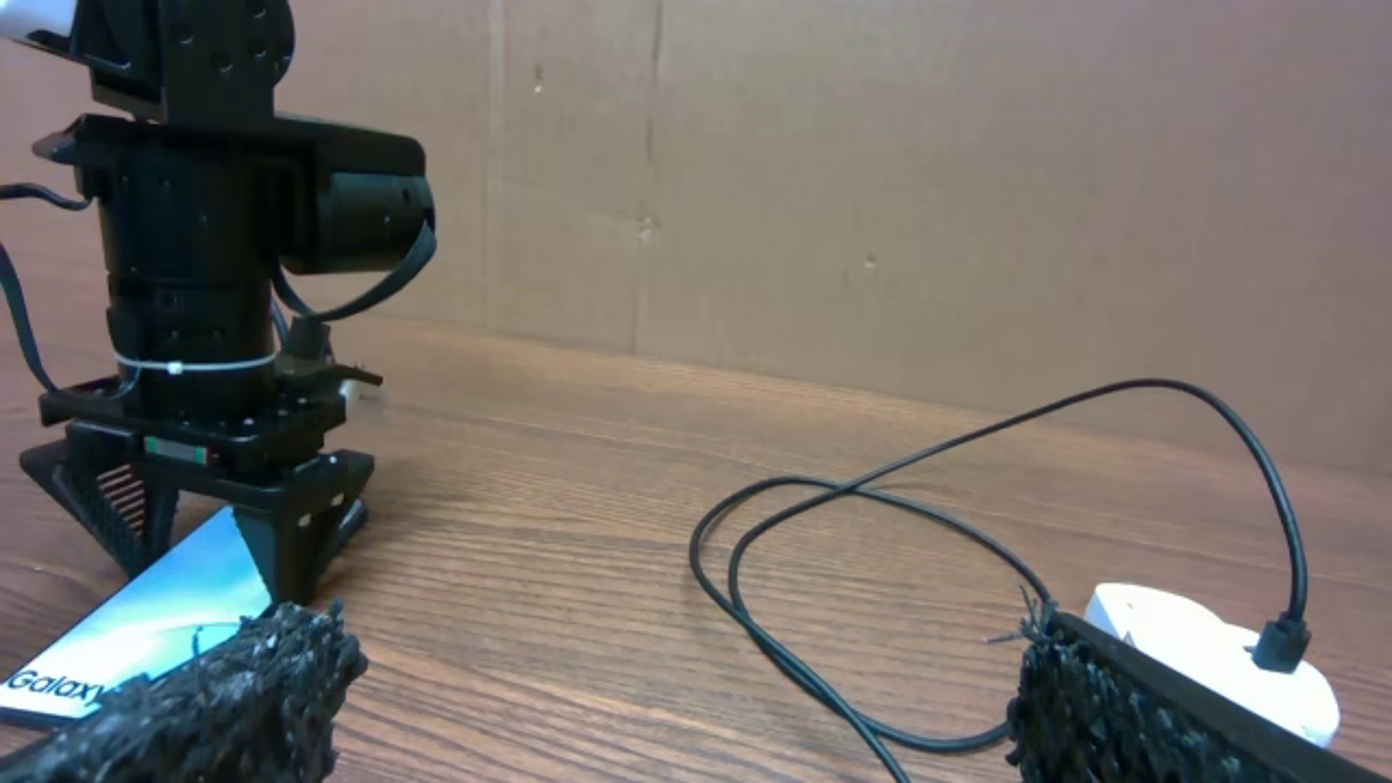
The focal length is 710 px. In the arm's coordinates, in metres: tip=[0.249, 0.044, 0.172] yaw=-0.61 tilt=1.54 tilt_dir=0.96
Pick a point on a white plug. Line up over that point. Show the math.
White plug: at (1127, 616)
Going straight down, the gripper lands: below the picture
Gap right in the picture ≈ 0.228 m
Gap up in the picture ≈ 0.191 m
Picture right, in the arm's axes = (cos(yaw), sin(yaw)) = (cos(-0.61), sin(-0.61)) = (0.820, -0.573)
Picture up, in the arm's axes = (-sin(yaw), cos(yaw)) = (0.573, 0.820)
Move = gap right × picture right + gap up × picture up = 0.228 × (0.820, -0.573) + 0.191 × (0.573, 0.820) = (0.296, 0.026) m
New position = tip + move = (0.249, 0.044) + (0.296, 0.026) = (0.545, 0.070) m
Distance to move = √(0.296² + 0.026²) = 0.297 m
Lined up before the move (within 0.02 m)? 0.297 ≥ 0.02, so no
